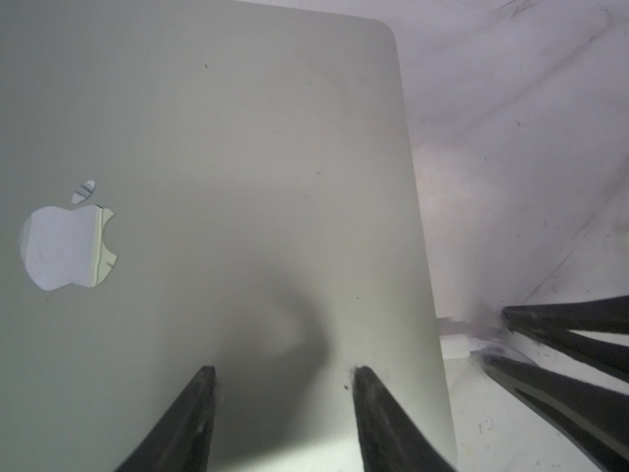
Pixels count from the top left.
> what's the real distance pixel (63, 235) to pixel (196, 196)
Reply in plain English.
I'd say 5.2 cm.
> Compute the norm of the vector from pixel (176, 330) to pixel (556, 230). Reply in plain English.
Around 24.9 cm.
> How far into the scene is pixel (176, 330), counting from the camera? Reply in plain English.
It's about 10.2 cm away.
> checking depth order, pixel (556, 230) or pixel (196, 196) nearer the camera? Reply in plain English.
Pixel (196, 196) is in front.
> What's the camera depth reading for pixel (102, 278)? Reply in plain English.
About 9.6 cm from the camera.
> Report the depth value at pixel (416, 422). Reply in plain English.
I'd say 13.2 cm.
> How far off is pixel (175, 404) from whoever took this picture? Reply in plain English.
Roughly 7.2 cm.
> I need to know if pixel (63, 235) is closer than 20 cm to the camera. Return a boolean.
True
